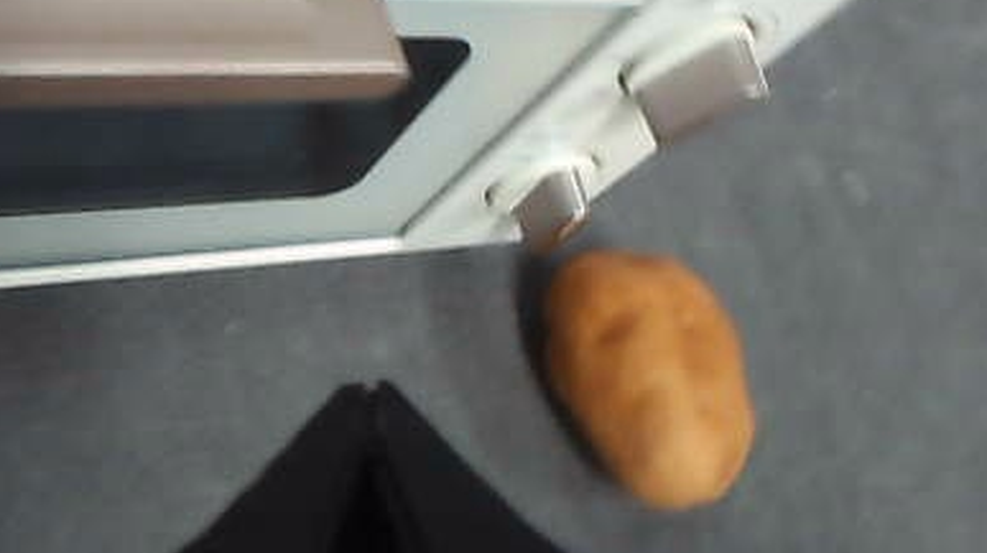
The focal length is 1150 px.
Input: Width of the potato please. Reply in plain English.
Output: The width of the potato is 64 mm.
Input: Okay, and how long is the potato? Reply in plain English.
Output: Lengthwise, the potato comes in at around 95 mm.
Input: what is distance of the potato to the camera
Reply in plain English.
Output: The estimated depth of the potato from the camera is 397 mm.
